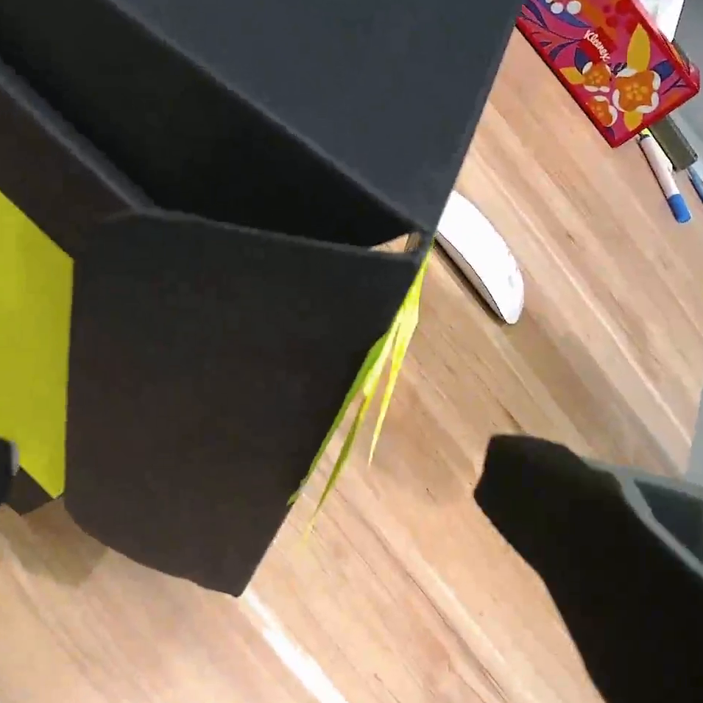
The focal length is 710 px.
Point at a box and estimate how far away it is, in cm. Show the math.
Location: (592, 32)
Edges: (557, 75), (644, 9)
Size in the image = √((644 - 557)² + (75 - 9)²) = 109 px
Actual size ≈ 11.9 cm
Distance from the camera = focal length × actual size / size in the image = 710 × 11.9 / 109 = 77.5 cm
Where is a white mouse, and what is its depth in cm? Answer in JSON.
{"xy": [469, 235], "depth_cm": 49.4}
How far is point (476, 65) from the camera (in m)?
0.165
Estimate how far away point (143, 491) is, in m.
0.177
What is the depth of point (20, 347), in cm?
16.5
